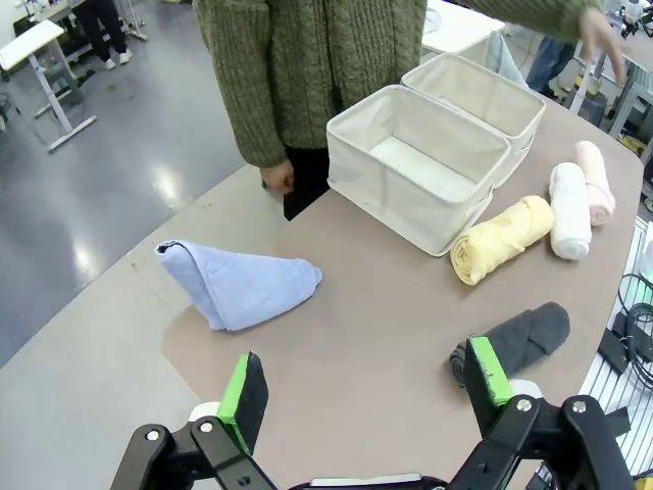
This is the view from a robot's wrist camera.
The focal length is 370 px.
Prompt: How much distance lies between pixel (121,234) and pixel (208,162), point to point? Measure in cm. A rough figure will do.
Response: 65 centimetres.

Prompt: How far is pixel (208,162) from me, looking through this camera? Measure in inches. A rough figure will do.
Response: 81 inches.

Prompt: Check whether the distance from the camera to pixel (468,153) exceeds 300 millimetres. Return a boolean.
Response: True

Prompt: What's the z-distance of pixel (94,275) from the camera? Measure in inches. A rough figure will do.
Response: 65 inches.

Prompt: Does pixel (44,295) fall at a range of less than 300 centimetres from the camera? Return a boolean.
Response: True

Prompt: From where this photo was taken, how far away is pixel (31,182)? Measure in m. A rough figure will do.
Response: 2.12 metres.

